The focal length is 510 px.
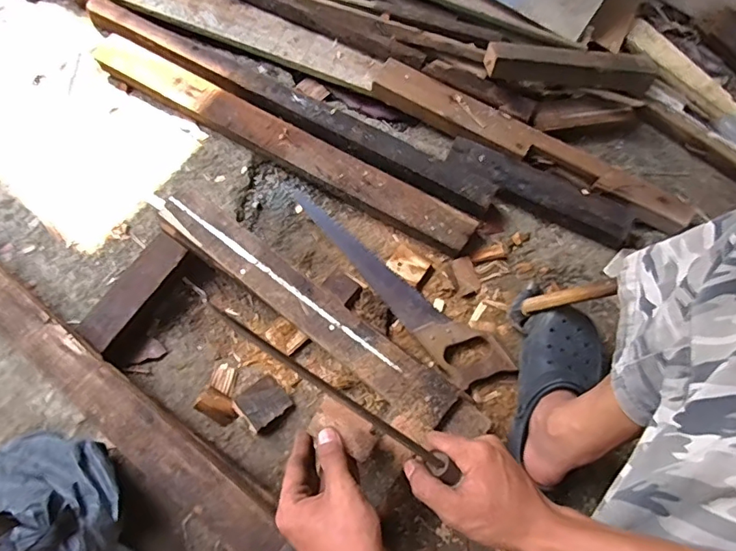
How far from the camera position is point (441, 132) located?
900mm

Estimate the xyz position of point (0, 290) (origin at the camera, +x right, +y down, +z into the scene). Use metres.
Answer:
(-0.518, 0.022, 0.720)

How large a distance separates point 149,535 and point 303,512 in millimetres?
438

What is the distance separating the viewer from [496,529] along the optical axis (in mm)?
393

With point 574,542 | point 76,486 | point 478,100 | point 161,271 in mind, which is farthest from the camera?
point 478,100

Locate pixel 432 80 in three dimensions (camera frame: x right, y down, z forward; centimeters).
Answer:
(11.0, -33.3, 87.1)

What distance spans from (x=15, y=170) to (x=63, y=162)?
3.09 inches

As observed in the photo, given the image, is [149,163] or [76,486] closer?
[76,486]

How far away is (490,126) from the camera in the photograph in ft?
2.798

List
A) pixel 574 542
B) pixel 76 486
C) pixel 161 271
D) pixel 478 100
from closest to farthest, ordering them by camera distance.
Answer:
pixel 574 542 → pixel 76 486 → pixel 161 271 → pixel 478 100

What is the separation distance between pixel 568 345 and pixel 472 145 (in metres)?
0.356

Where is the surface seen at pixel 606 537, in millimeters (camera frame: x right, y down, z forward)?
(174, 191, 373)

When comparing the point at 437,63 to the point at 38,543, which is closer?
the point at 38,543

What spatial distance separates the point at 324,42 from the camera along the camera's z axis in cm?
94.1

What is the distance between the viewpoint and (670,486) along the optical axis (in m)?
0.389

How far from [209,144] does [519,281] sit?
1.913ft

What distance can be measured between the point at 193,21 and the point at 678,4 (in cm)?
90.8

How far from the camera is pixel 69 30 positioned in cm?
98.3

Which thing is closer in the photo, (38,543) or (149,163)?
(38,543)

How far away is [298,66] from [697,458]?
0.836 m

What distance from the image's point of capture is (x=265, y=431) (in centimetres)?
75.2

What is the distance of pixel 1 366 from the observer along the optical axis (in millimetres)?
773

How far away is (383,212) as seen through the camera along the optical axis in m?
0.826
